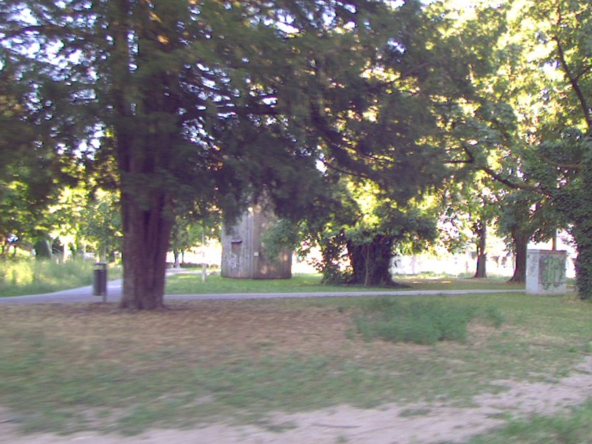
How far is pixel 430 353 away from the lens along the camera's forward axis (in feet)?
30.7

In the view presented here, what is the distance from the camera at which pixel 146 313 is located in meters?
12.0

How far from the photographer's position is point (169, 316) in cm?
1149

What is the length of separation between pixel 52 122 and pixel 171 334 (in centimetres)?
330

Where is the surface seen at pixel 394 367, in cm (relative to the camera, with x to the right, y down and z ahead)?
(120, 173, 818)

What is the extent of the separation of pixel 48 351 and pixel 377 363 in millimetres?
4041

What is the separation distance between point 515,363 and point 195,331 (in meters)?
4.46

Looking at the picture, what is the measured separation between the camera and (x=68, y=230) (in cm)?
5470

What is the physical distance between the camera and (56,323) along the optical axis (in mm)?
10176

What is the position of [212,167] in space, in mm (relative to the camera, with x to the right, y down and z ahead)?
(-1555, -951, 12468)

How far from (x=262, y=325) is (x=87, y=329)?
2750mm

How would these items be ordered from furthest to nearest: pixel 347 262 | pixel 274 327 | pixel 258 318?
pixel 347 262 → pixel 258 318 → pixel 274 327

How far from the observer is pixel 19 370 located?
22.6 feet

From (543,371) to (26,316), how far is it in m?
8.10

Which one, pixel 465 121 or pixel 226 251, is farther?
pixel 226 251

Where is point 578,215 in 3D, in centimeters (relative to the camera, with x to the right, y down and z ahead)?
(818, -18, 1974)

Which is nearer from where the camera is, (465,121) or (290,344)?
(290,344)

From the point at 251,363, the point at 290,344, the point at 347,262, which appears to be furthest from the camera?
the point at 347,262

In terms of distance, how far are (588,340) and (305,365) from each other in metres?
5.51

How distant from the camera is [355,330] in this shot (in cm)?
1091

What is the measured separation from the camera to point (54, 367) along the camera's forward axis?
23.4 ft

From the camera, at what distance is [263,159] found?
10.2 metres

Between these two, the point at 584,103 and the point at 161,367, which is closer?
the point at 161,367
